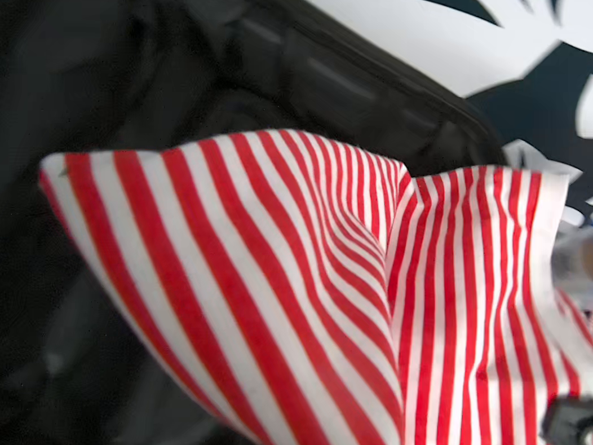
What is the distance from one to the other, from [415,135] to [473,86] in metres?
0.085

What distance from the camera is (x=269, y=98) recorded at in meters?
0.335

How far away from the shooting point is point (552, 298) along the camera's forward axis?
158mm

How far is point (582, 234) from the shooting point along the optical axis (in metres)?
0.330

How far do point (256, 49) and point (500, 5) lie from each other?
7.91 inches

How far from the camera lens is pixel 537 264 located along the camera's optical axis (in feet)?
0.540

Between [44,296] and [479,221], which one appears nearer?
[479,221]

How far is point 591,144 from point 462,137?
189mm

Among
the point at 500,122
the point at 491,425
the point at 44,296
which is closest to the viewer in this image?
the point at 491,425

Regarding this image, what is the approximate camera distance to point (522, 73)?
13.60 inches

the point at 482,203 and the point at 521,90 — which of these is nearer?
the point at 482,203

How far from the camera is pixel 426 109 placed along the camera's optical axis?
0.343 metres

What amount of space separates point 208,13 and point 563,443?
33.6cm

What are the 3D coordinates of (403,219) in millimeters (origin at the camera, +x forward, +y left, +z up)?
(188, -56, 2)

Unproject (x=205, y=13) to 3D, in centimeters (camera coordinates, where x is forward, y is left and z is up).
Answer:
(31.2, 6.4, 14.4)

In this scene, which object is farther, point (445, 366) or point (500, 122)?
point (500, 122)

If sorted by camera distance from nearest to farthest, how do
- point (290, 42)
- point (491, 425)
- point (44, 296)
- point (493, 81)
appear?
point (491, 425)
point (44, 296)
point (290, 42)
point (493, 81)

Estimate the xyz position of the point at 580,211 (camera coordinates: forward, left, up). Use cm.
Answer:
(50.2, -42.2, 1.7)

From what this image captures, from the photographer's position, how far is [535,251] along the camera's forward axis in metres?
0.167

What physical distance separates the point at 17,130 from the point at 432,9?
295mm

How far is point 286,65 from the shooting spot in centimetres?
32.8

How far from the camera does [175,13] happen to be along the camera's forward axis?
31.0 centimetres

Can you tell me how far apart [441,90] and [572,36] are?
118 mm
